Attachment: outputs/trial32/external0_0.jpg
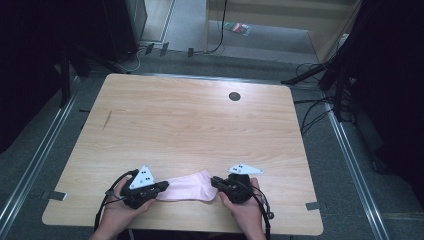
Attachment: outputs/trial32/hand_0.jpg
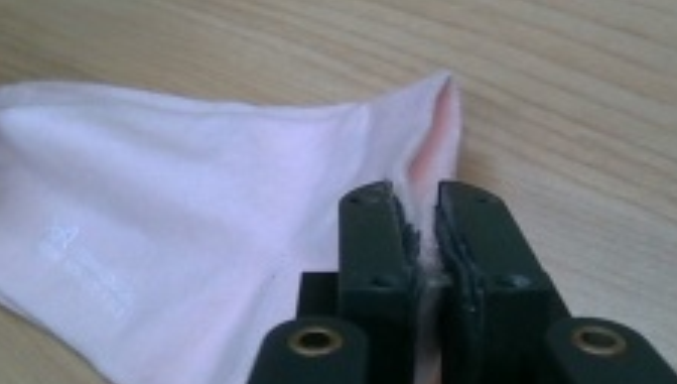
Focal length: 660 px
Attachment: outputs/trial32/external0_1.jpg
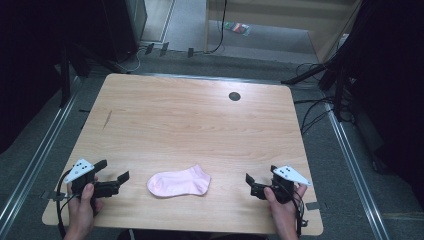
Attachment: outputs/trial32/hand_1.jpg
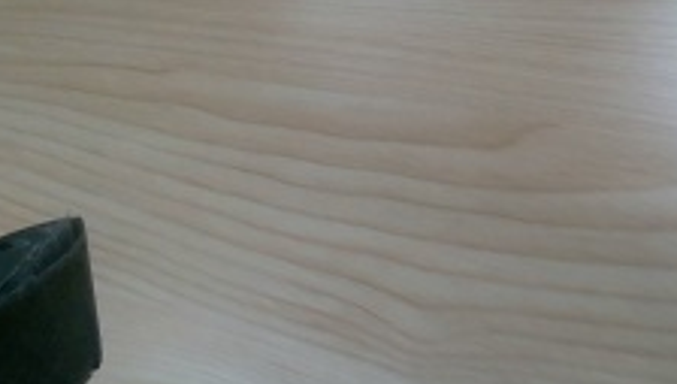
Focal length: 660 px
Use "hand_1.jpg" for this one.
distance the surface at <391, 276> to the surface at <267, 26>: 12.8 cm
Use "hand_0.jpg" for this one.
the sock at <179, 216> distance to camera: 16.5 cm
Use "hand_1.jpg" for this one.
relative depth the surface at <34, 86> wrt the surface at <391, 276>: 9.5 cm
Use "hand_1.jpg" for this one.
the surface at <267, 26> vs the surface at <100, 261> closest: The surface at <100, 261>
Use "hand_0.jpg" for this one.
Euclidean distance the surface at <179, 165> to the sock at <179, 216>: 1.5 cm
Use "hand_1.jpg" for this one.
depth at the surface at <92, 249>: 19.0 cm
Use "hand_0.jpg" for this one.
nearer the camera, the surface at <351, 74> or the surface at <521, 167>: The surface at <521, 167>
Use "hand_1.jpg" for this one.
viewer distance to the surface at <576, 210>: 16.2 cm
